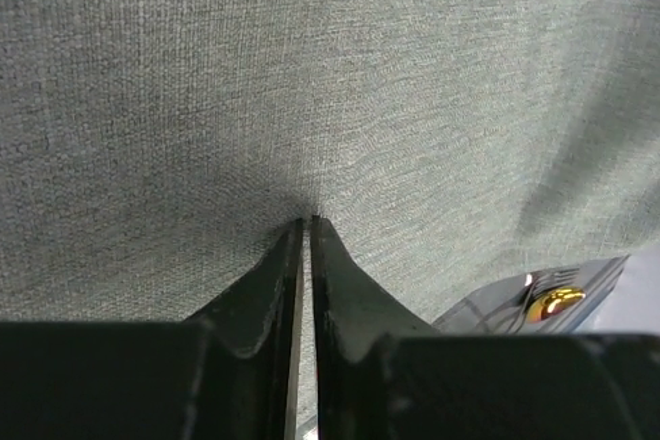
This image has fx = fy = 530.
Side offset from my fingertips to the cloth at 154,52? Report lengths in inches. left by 1.1 in
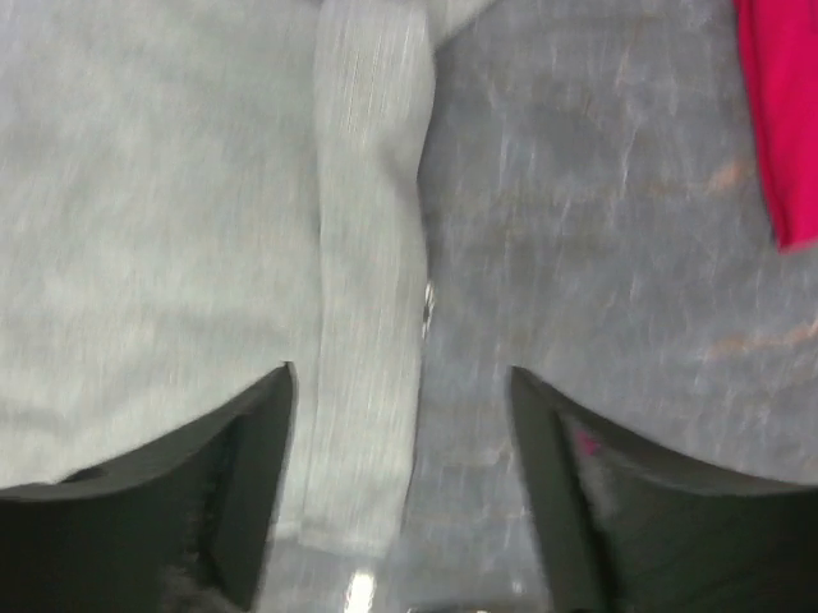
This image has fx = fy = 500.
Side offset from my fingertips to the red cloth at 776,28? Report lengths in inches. right by 7.3 in
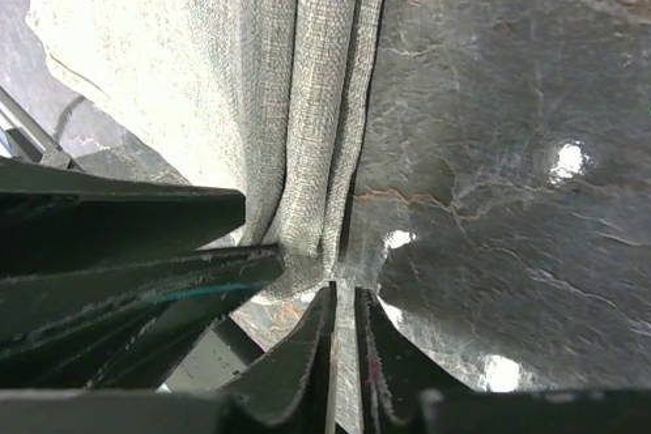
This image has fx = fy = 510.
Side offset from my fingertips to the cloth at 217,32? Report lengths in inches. left by 1.5 in
